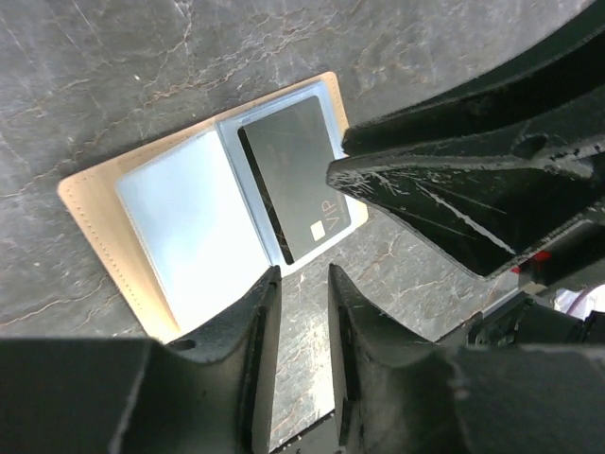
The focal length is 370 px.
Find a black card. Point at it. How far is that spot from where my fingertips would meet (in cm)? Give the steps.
Where the fingertips would meet: at (303, 277), depth ≈ 14.9 cm
Black card: at (286, 146), depth ≈ 20.6 cm
Forward = object depth − fingertip depth = 20.6 − 14.9 = 5.7 cm
Right of the fingertips ≈ -1.0 cm
Down from the fingertips ≈ -6.5 cm
Total distance = √(forward² + right² + down²) = √(5.7² + (-1.0)² + (-6.5)²) = 8.7 cm
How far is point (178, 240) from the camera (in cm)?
18.7
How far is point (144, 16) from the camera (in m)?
0.161
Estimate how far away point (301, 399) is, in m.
0.271
